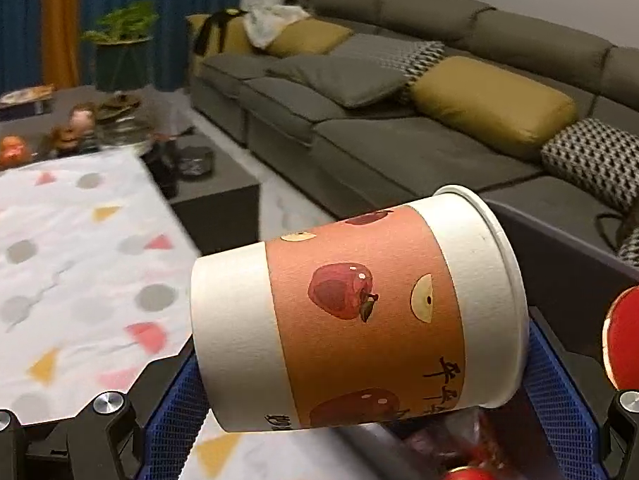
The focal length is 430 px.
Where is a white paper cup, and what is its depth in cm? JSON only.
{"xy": [356, 314], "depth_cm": 9.3}
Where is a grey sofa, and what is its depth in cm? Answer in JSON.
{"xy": [401, 152], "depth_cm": 133.0}
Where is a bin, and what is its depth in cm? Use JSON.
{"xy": [561, 265], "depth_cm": 31.6}
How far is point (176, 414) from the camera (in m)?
0.07
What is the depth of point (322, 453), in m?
0.20
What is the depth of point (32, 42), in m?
2.02
